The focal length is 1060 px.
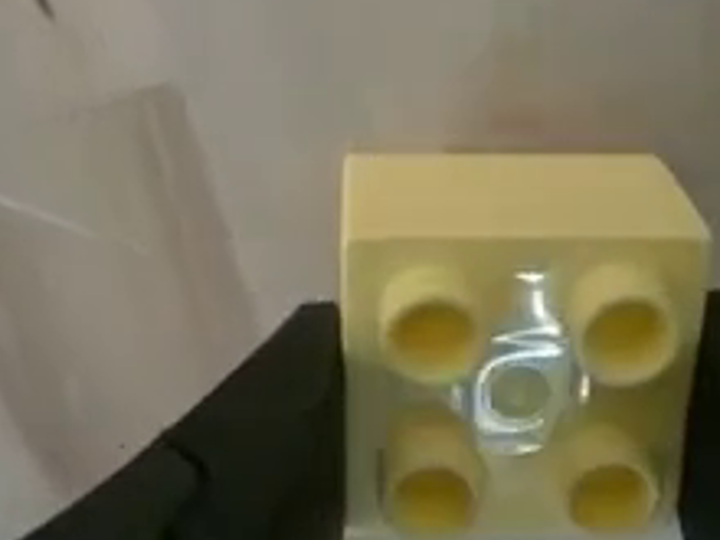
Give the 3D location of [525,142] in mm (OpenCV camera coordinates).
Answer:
(18, -14, 117)

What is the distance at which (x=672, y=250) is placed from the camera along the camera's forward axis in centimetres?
9.2

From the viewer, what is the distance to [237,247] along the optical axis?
0.122m

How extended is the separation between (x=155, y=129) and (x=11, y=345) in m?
0.032

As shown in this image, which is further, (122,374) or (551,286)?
(122,374)

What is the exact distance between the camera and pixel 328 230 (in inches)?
4.77

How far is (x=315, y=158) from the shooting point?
0.117 meters

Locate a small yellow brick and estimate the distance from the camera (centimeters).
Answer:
(522, 345), 9.5 centimeters

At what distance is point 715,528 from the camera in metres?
0.086

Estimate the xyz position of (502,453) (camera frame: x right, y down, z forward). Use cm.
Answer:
(1.3, 1.6, 9.8)

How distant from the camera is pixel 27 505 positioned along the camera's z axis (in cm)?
13.6

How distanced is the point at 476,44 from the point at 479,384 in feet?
0.124

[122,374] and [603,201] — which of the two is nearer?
[603,201]

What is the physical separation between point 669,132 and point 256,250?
4.8cm

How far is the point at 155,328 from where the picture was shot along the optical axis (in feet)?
0.413

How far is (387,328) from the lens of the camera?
3.63 inches

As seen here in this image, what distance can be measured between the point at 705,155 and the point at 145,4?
0.064 meters
